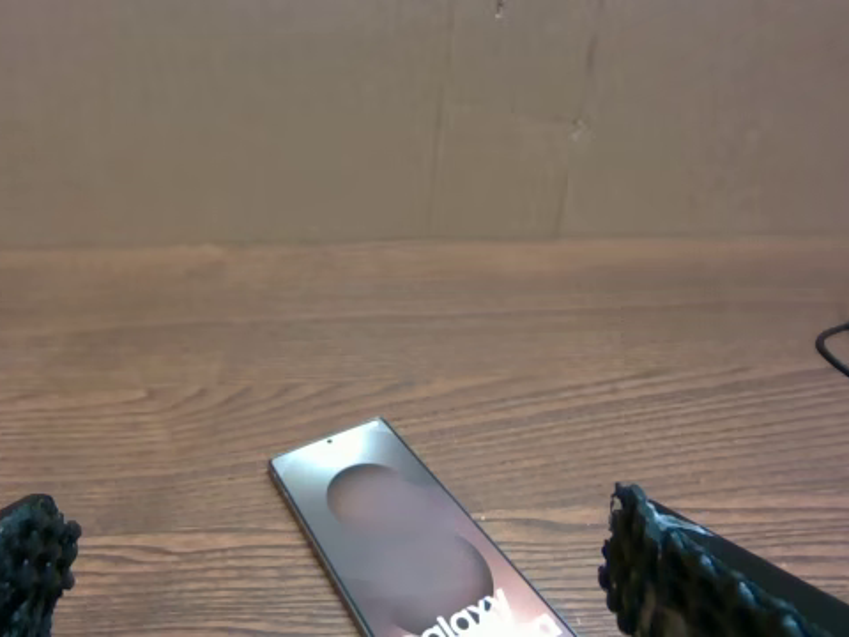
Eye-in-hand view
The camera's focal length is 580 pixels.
- How far is the phone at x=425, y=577 from my fingertips?
(A) 19 cm (B) 42 cm
- (A)
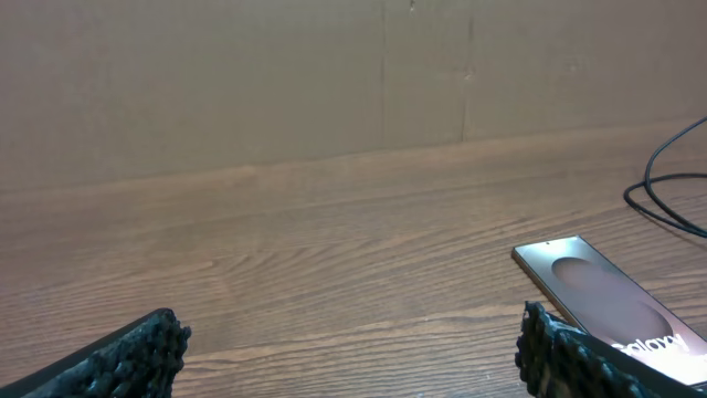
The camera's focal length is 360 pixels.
- How far is the phone from my fingertips?
(A) 31 cm (B) 19 cm
- (A)
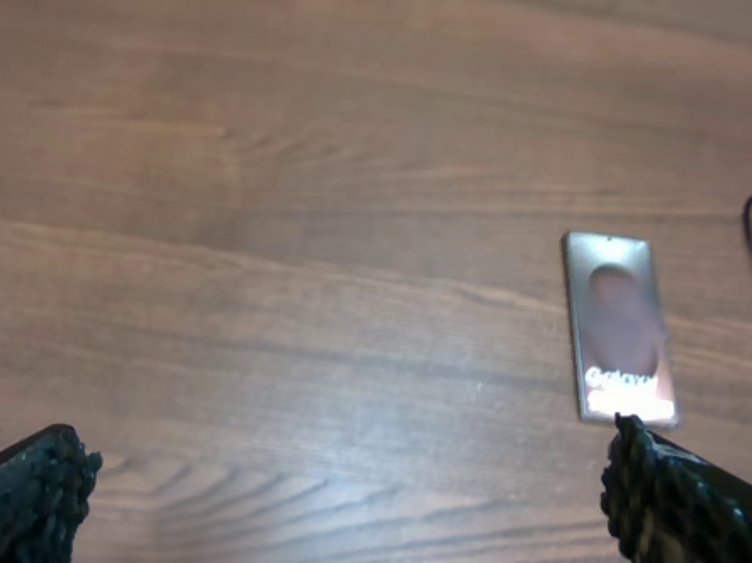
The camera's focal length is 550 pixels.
- How far is the phone from my fingertips?
(A) 43 cm (B) 21 cm
- (A)
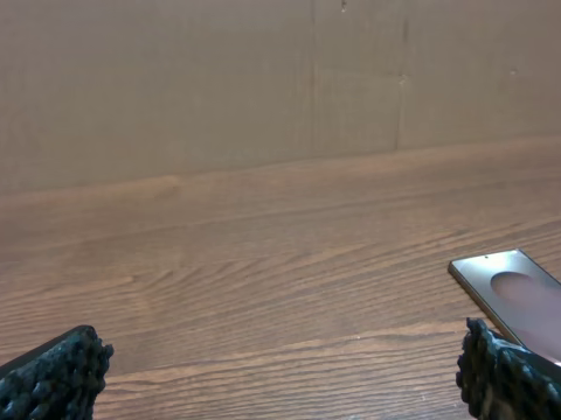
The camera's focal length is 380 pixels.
- How far is the phone from my fingertips?
(A) 30 cm (B) 14 cm
- (A)
